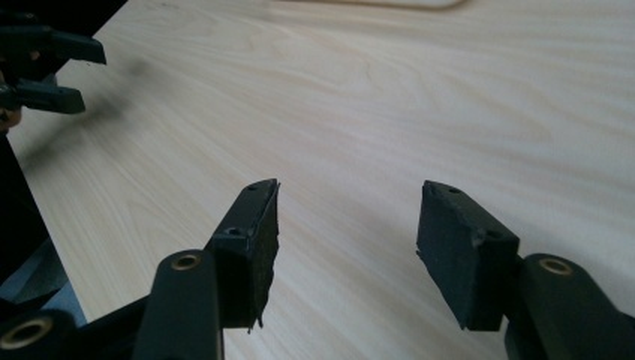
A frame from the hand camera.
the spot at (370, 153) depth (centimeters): 18.8
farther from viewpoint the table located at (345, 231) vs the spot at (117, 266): spot at (117, 266)
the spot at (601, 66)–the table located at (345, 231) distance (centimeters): 14.8
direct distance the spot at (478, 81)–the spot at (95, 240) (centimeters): 29.8
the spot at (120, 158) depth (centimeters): 30.0
